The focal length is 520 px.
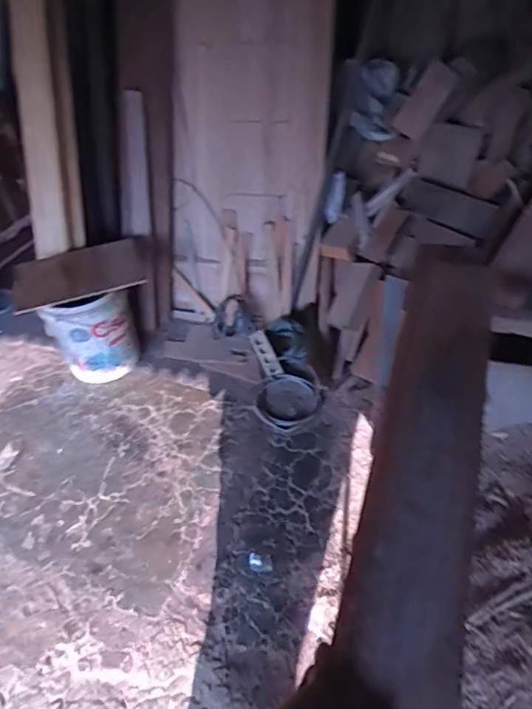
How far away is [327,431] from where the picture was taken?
1.738 m

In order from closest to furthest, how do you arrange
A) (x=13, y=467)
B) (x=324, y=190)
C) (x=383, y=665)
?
(x=383, y=665) < (x=13, y=467) < (x=324, y=190)

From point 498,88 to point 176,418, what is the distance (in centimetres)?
162.1

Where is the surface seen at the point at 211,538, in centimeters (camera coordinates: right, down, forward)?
(-15.3, 51.6, 146.8)

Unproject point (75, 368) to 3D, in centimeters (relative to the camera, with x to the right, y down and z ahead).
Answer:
(-69.3, 5.2, 190.5)

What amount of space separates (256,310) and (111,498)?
0.925m

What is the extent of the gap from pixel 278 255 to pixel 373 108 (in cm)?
69.2

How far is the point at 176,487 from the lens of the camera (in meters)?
1.590

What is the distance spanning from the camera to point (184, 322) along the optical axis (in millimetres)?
2113

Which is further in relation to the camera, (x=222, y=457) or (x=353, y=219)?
(x=353, y=219)

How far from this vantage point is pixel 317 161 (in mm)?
1953

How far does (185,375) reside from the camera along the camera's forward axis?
1922 millimetres

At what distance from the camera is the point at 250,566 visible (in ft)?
4.604

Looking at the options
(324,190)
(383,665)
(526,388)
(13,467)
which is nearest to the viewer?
(383,665)

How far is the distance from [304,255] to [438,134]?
25.56 inches

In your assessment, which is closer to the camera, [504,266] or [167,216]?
[504,266]

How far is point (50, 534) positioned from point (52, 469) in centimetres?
22.2

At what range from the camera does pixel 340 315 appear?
1927 mm

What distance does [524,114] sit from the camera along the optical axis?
1.848 meters

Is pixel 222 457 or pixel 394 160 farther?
pixel 394 160

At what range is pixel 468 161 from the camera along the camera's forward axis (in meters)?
1.937

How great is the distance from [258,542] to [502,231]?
4.115ft

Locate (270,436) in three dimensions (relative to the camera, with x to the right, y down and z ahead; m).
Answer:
(0.016, 0.272, 1.725)
